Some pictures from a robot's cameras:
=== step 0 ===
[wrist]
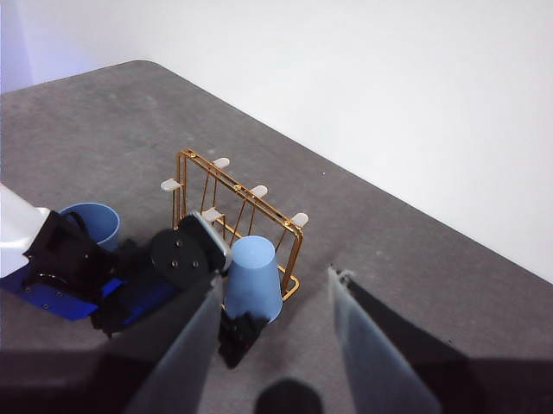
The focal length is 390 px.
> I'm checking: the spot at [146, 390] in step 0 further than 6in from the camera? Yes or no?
no
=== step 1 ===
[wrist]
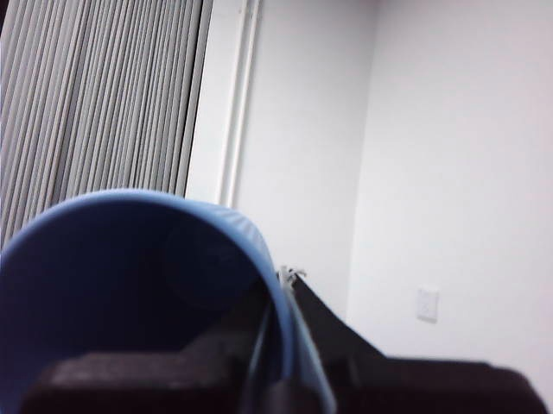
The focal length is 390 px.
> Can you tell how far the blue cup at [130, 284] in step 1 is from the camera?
The camera is separated from the blue cup at [130, 284] in step 1 by 6.4in.
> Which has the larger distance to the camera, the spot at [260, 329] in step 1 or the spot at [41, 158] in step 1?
Between the spot at [260, 329] in step 1 and the spot at [41, 158] in step 1, the greater distance from the camera belongs to the spot at [41, 158] in step 1.
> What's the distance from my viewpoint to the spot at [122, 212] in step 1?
The spot at [122, 212] in step 1 sits 5.1in from the camera.
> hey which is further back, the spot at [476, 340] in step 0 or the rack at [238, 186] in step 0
Of the two, the spot at [476, 340] in step 0 and the rack at [238, 186] in step 0, the farther is the spot at [476, 340] in step 0.
